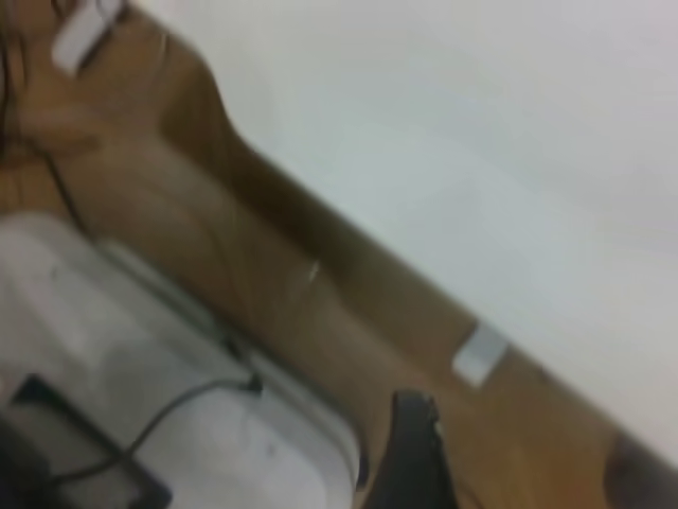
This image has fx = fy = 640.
Estimate the camera's range to the surface at 342,94. Answer in m. Roughly is fine. Number only.
0.36
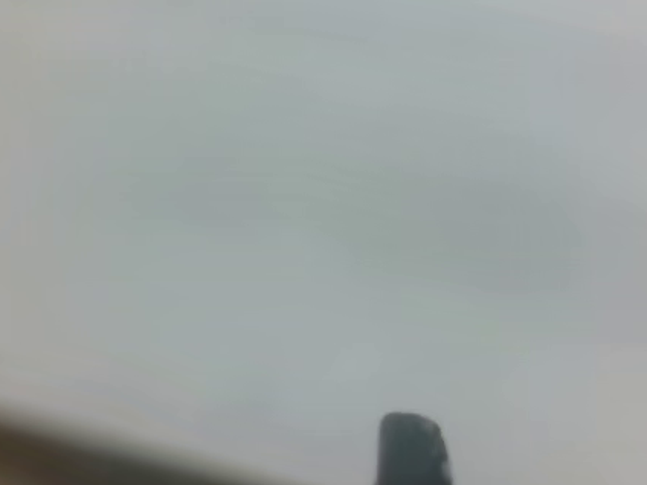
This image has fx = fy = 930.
Estimate the camera's range to the surface at 74,267. Answer in m. Roughly is fine. Number only.
0.41
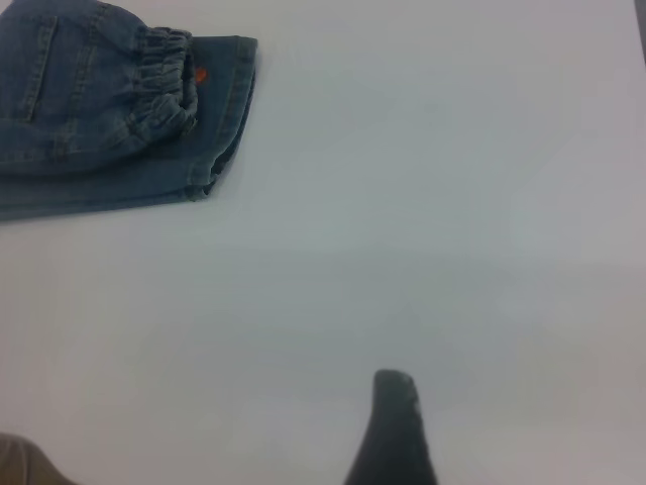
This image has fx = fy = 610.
Estimate the camera's range to the surface at 119,295. Answer in m. Roughly is fine. Number only.
0.48
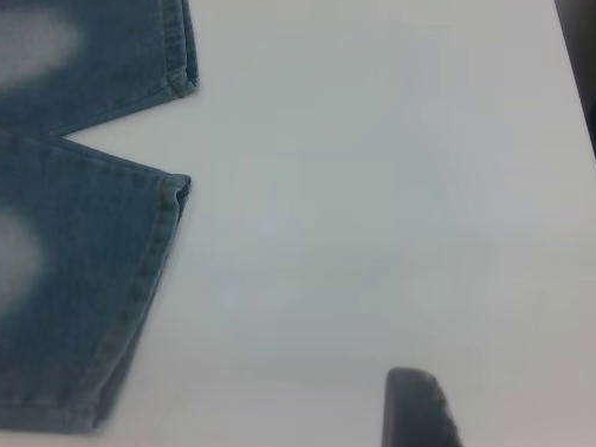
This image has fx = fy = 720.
Estimate the camera's range to the surface at 205,342. Answer in m. Roughly is fine. Number only.
0.44
